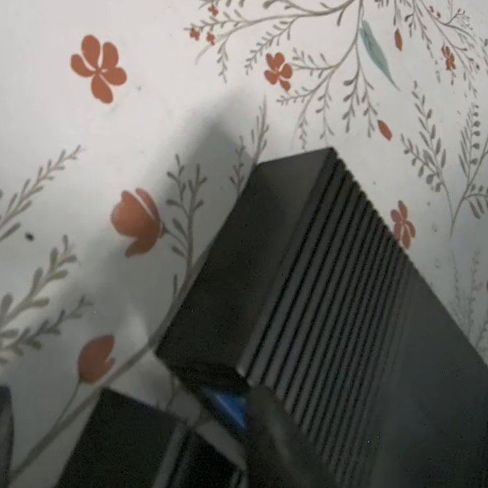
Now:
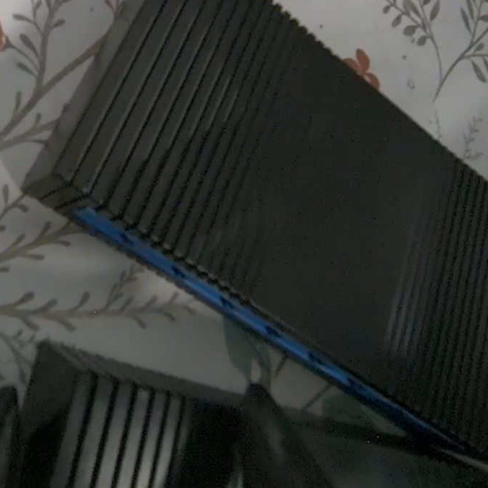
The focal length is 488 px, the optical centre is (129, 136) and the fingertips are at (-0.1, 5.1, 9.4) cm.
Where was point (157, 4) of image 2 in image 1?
[308, 220]
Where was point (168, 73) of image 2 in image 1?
[316, 278]
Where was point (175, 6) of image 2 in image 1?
[321, 221]
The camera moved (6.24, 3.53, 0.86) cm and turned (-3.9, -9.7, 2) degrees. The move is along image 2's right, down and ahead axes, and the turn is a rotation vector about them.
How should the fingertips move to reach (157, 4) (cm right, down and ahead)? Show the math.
In image 1: (308, 220)
Lens distortion: small
Corrected for the turn = (308, 220) rotated by (3.9, 9.7, -2) degrees = (409, 183)
Shift in x = 409 - 157 = 252 px
Pixels from centre = 409 - 129 = 280 px
Depth = (focal length · move right - pixels from centre · move ahead) / shift = (488 · 6.24 - 280 · 0.86) / 252 = (3045.12 - 240.8) / 252 = 2804.32 / 252 = 11.1 cm
Right of the camera ≈ 0.6 cm
Down from the camera ≈ -2.8 cm
From the fingertips = (right, down, depth) - fingertips = (0.6, -2.8, 11.1) - (-0.1, 5.1, 9.4) = (0.7, -7.9, 1.7) cm
Between the fingers? no
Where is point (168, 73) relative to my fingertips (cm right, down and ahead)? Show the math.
In image 1: (316, 278)
Lens distortion: small
Corrected for the turn = (316, 278) rotated by (3.9, 9.7, -2) degrees = (419, 245)
Shift in x = 419 - 168 = 251 px
Pixels from centre = 419 - 129 = 290 px
Depth = (focal length · move right - pixels from centre · move ahead) / shift = (488 · 6.24 - 290 · 0.86) / 251 = (3045.12 - 249.4) / 251 = 2795.72 / 251 = 11.1 cm
Right of the camera = (x - centre x) · depth / focal length = (168 - 129) · 11.1 / 488 = 0.9 cm
Down from the camera = (y - centre y) · depth / focal length = (73 - 136) · 11.1 / 488 = -1.4 cm
From the fingertips = (right, down, depth) - fingertips = (0.9, -1.4, 11.1) - (-0.1, 5.1, 9.4) = (1.0, -6.5, 1.7) cm
Between the fingers? no
